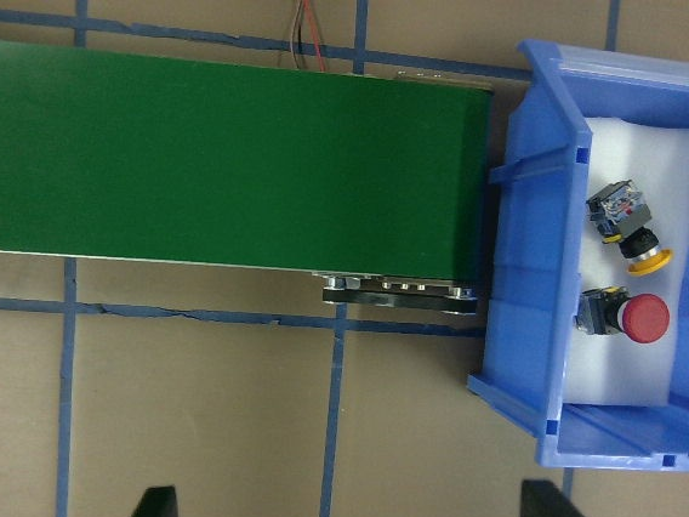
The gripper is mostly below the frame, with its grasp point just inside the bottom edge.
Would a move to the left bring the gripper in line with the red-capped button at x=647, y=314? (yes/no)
no
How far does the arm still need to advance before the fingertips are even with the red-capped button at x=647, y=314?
roughly 27.8 cm
